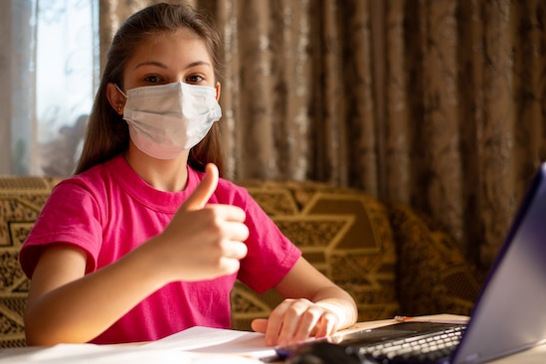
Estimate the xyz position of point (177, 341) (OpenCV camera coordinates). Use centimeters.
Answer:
(-13, 22, 91)

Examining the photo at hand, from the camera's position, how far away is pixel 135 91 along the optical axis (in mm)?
1271

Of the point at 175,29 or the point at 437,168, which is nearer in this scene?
the point at 175,29

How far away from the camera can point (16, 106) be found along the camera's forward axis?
209 cm

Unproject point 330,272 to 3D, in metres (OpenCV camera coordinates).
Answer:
(0.18, 0.28, 2.14)

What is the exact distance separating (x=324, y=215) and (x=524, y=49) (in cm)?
88

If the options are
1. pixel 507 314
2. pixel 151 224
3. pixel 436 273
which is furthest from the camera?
pixel 436 273

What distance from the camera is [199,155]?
1.51 meters

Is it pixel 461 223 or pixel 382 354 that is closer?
pixel 382 354

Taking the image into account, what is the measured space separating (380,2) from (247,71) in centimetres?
65

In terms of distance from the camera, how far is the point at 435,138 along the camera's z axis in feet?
7.96

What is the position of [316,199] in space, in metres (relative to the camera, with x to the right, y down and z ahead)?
(0.14, 0.06, 2.23)

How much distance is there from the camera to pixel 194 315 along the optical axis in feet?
4.26

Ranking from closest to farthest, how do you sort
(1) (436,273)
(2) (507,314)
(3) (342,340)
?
(2) (507,314)
(3) (342,340)
(1) (436,273)

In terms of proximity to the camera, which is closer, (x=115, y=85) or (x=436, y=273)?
(x=115, y=85)

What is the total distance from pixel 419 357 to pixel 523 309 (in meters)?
0.15

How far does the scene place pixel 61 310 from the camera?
891 millimetres

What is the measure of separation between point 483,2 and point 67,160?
4.96ft

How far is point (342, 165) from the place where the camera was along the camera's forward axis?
8.53 feet

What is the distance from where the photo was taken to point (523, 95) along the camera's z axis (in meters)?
2.27

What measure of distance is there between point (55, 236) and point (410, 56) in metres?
1.84

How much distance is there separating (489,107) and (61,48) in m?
1.43

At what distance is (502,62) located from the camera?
226cm
